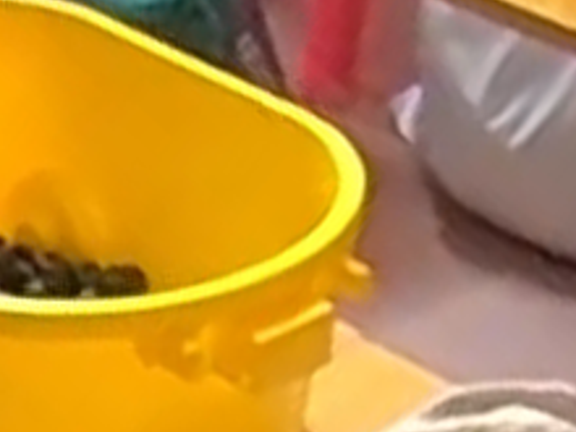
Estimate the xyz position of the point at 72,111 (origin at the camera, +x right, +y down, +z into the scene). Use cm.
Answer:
(-7.9, -3.8, 72.3)

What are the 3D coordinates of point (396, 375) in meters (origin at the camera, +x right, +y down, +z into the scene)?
(0.038, 0.057, 0.712)

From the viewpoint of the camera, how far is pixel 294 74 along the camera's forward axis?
2.062 m

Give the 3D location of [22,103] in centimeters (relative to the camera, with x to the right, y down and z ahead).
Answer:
(-9.7, -4.1, 72.1)

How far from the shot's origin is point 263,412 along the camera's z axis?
0.572m

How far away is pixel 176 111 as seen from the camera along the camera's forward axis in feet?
2.366

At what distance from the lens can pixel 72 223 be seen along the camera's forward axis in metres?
0.735

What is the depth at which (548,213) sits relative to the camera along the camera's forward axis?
173.3 cm

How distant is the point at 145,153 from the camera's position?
72.7 cm

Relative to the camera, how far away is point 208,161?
72.6 centimetres

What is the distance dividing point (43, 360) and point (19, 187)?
0.194 m

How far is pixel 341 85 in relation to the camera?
2023 millimetres

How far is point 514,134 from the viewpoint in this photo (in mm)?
1699
